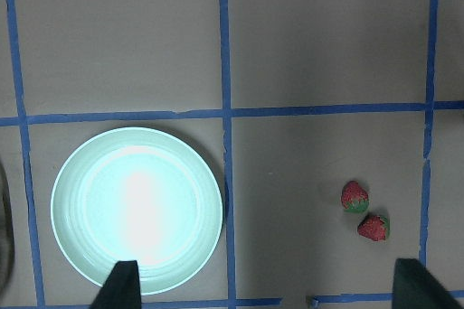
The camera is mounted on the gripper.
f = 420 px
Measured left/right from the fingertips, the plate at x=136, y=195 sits 136 millimetres to the left.
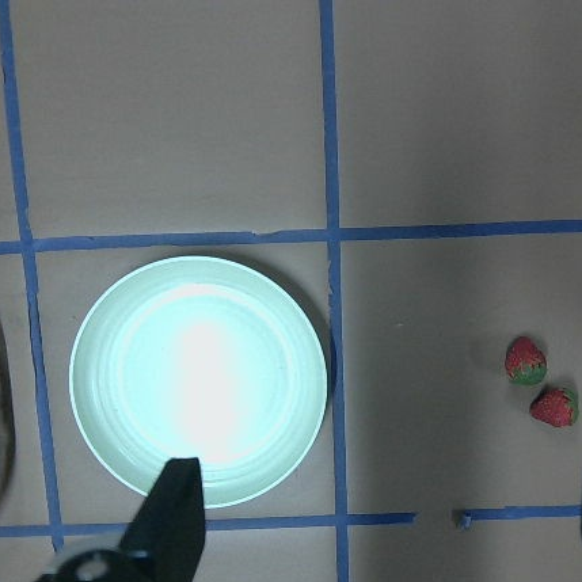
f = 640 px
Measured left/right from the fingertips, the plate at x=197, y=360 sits 136 millimetres to the left.
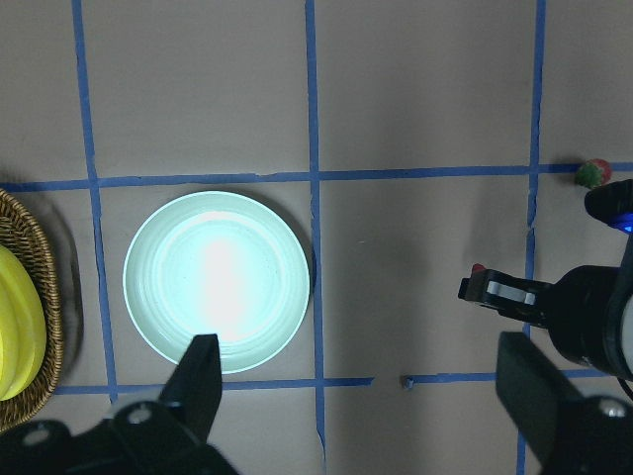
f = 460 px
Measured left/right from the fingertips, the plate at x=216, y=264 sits 137 millimetres to the left.
